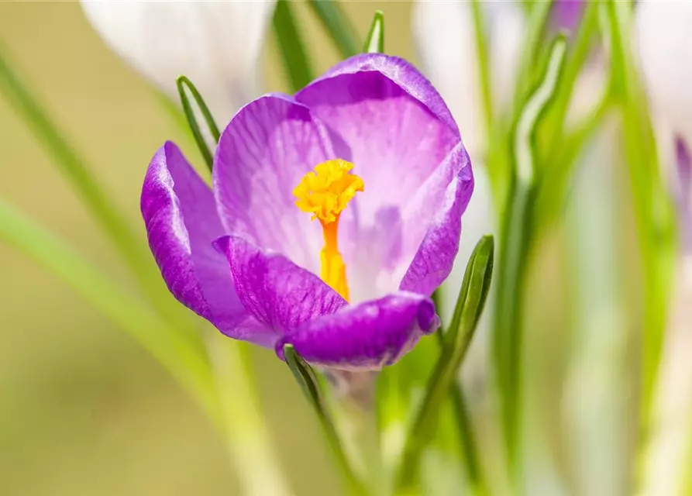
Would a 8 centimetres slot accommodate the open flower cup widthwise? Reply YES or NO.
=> YES
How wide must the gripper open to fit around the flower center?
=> Around 1.0 centimetres, I'd say.
